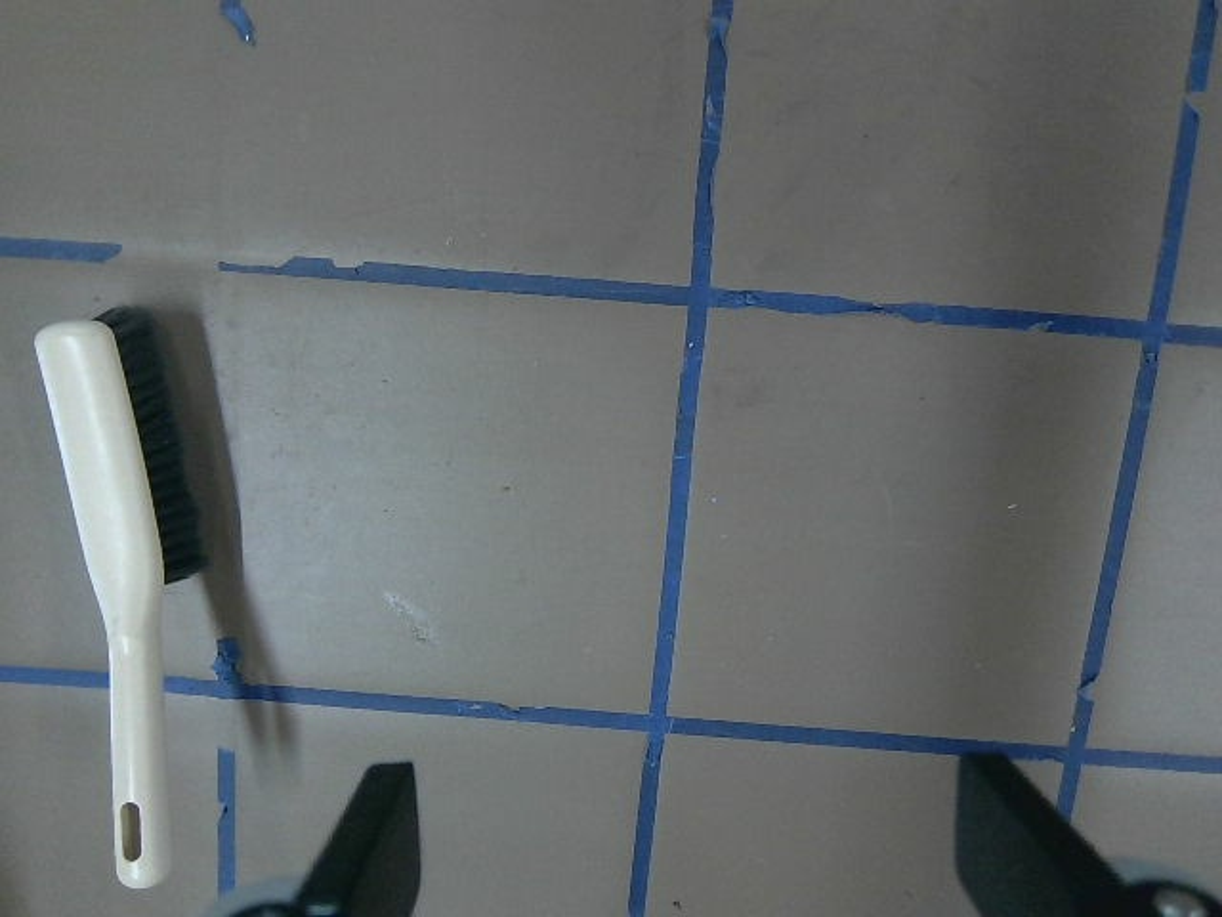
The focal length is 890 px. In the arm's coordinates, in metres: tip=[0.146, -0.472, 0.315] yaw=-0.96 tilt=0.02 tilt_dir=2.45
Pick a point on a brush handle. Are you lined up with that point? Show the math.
Brush handle: at (138, 702)
Going straight down, the gripper lands at: (649, 496)
Error right in the picture ≈ -0.255 m
Error up in the picture ≈ -0.087 m
Picture right, in the arm's axes = (cos(yaw), sin(yaw)) = (cos(-0.96), sin(-0.96)) = (0.574, -0.819)
Picture up, in the arm's axes = (-sin(yaw), cos(yaw)) = (0.819, 0.574)
Move = error right × picture right + error up × picture up = -0.255 × (0.574, -0.819) + (-0.087) × (0.819, 0.574) = (-0.218, 0.159) m
Goal = tip + move = (0.146, -0.472) + (-0.218, 0.159) = (-0.072, -0.313) m
Distance to move = √((-0.218)² + 0.159²) = 0.270 m
Lined up (within 0.02 m)? 0.270 ≥ 0.02, so no
